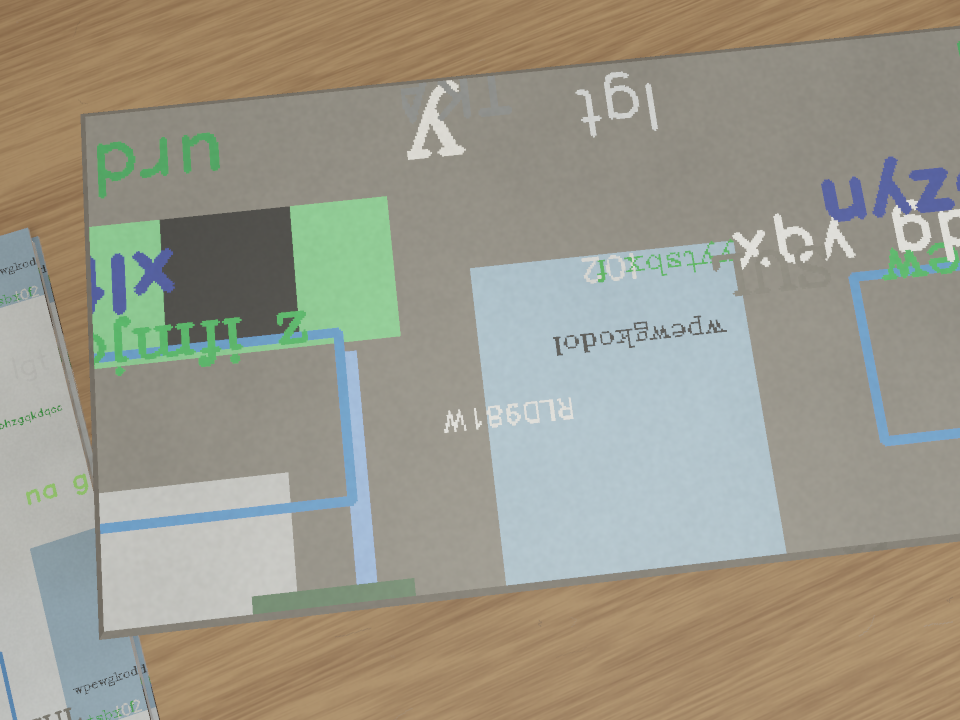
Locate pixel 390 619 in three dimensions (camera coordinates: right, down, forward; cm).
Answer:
(-2.7, 7.7, 31.9)

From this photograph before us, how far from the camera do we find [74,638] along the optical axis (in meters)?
0.31

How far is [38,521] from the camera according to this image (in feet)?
1.04

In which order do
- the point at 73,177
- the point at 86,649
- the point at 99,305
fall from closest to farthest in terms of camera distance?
the point at 99,305
the point at 86,649
the point at 73,177

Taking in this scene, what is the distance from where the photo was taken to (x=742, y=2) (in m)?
0.36

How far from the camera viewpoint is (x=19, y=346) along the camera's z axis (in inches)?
12.87

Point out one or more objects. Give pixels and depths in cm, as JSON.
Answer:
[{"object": "box", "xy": [523, 329], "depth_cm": 11.7}]

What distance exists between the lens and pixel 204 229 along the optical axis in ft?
0.39

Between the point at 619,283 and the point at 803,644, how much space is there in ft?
0.77

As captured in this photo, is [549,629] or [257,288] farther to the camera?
[549,629]

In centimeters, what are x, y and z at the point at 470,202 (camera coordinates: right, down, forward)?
(-0.1, -1.8, 12.0)

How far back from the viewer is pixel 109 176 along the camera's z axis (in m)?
0.12

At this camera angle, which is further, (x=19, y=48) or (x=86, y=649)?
(x=19, y=48)

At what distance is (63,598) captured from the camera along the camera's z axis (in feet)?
1.02

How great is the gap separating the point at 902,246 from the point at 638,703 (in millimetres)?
226

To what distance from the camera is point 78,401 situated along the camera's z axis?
1.088 feet

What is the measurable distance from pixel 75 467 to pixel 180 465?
22.5 cm

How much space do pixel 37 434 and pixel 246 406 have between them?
233 millimetres
